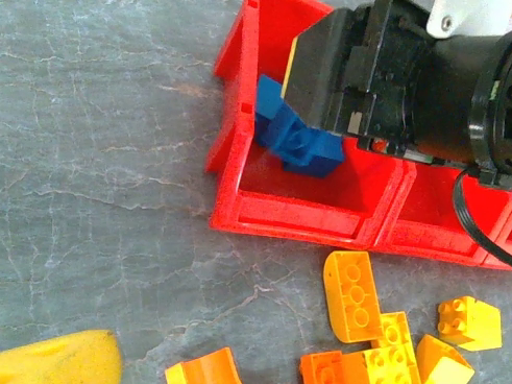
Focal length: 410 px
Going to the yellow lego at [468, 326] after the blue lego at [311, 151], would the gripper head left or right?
right
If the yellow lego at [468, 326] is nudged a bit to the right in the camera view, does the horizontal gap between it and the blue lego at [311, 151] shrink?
no
